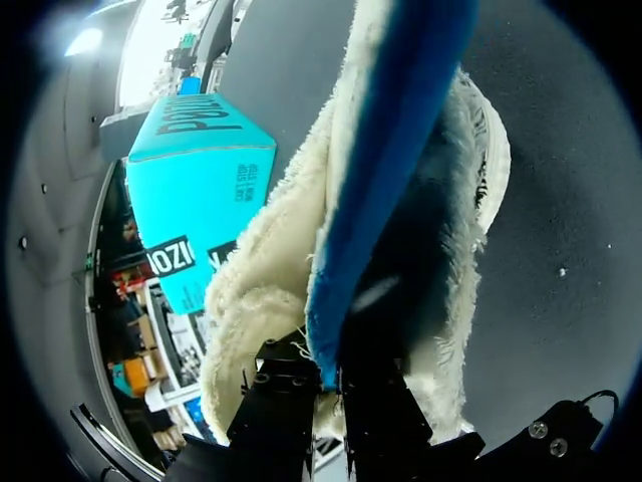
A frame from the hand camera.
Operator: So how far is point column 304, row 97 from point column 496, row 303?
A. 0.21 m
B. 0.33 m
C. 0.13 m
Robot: A
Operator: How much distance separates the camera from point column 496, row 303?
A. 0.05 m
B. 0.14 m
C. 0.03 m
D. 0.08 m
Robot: D
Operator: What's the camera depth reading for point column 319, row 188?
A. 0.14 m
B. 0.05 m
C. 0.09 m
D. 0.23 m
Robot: C
